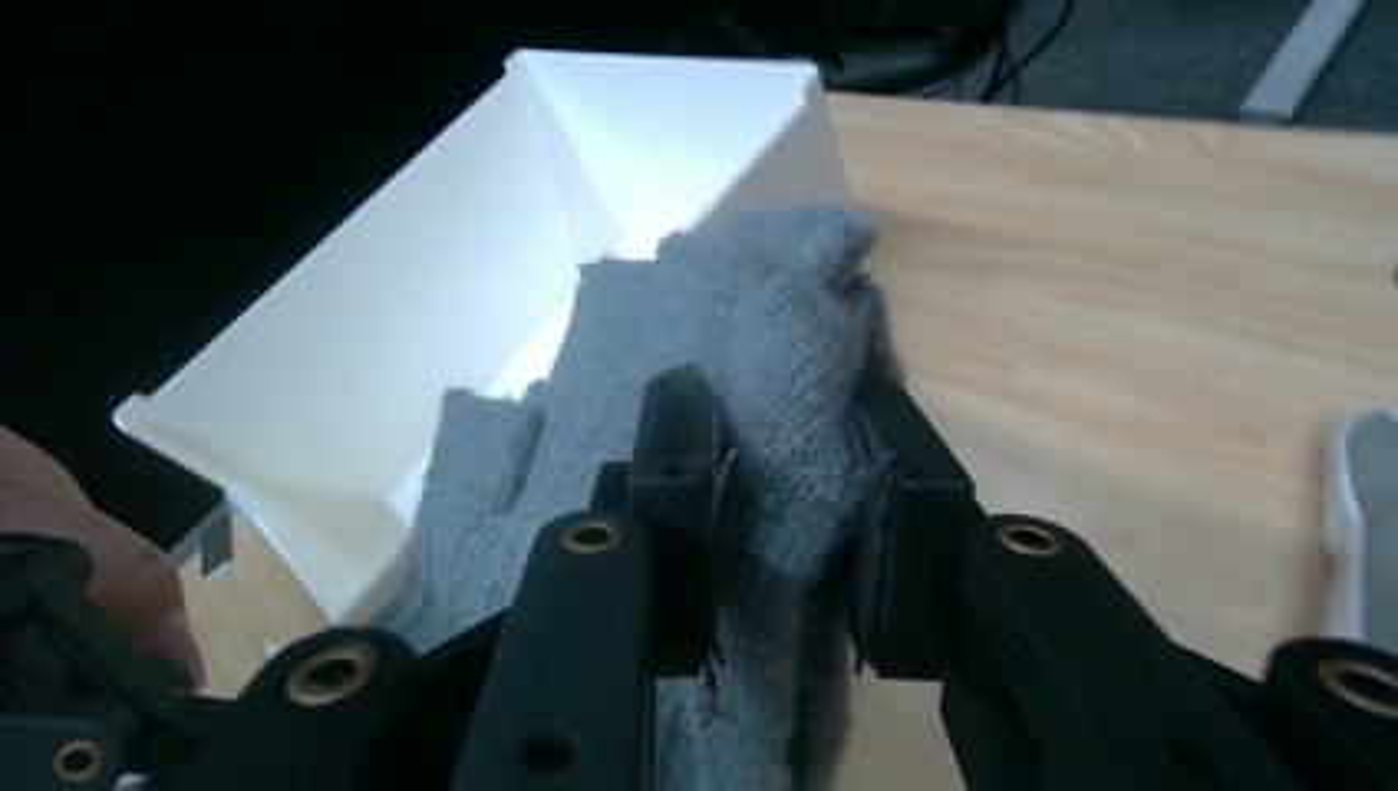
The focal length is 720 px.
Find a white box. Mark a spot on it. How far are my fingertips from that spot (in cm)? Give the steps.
Where the fingertips would meet: at (754, 436), depth ≈ 11.2 cm
White box: at (614, 149), depth ≈ 42.5 cm
Forward = object depth - fingertip depth = 42.5 - 11.2 = 31.3 cm
Right of the fingertips ≈ -5.8 cm
Down from the fingertips ≈ -15.2 cm
Distance = sqrt(forward^2 + right^2 + down^2) = sqrt(31.3^2 + (-5.8)^2 + (-15.2)^2) = 35.3 cm
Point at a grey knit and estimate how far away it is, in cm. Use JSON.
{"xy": [753, 304], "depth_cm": 10.4}
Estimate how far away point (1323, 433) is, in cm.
27.6
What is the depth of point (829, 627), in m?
0.089
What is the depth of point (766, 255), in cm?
11.7
